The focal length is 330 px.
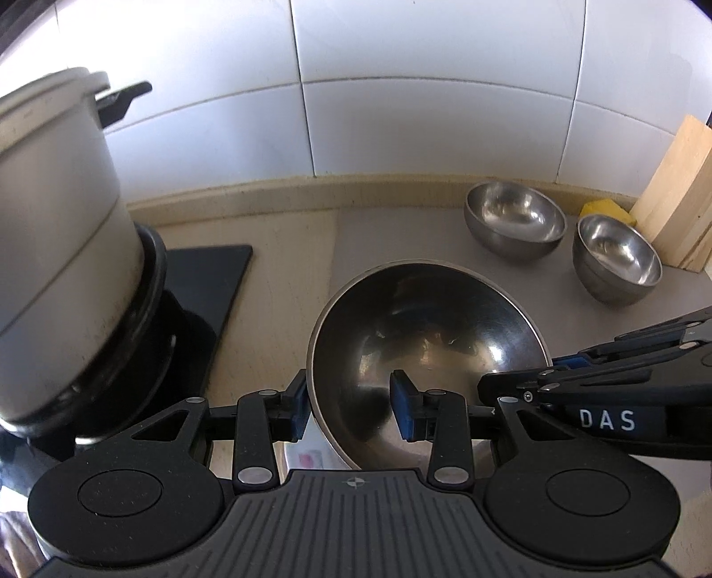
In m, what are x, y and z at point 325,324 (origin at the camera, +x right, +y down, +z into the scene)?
(-0.011, 0.010, 0.134)

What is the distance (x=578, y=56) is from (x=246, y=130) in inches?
15.78

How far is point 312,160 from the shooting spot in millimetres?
374

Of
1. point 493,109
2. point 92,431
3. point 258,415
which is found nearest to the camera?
point 258,415

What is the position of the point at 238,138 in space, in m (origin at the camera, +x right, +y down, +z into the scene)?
(-0.138, -0.194, 0.349)

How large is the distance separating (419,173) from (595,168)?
0.827 feet

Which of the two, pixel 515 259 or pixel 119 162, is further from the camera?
pixel 119 162

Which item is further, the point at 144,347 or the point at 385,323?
the point at 144,347

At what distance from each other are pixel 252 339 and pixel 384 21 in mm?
337

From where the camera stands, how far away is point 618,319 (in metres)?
0.26

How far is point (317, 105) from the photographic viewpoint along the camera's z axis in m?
0.32

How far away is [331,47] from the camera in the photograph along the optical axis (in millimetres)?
268

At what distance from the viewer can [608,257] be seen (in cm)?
27.6

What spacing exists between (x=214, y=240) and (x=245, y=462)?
0.38 metres

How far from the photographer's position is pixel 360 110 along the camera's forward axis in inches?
12.76

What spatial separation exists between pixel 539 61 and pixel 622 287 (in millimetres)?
253

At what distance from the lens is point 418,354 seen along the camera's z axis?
6.37 inches

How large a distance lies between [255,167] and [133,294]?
0.786 feet

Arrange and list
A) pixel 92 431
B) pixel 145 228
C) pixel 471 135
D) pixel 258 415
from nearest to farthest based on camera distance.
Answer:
1. pixel 258 415
2. pixel 92 431
3. pixel 145 228
4. pixel 471 135

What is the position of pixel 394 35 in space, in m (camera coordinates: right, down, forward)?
(0.042, -0.266, 0.254)

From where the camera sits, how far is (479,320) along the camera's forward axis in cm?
15.7

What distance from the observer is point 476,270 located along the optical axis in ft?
1.05

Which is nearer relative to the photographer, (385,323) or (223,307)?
(385,323)
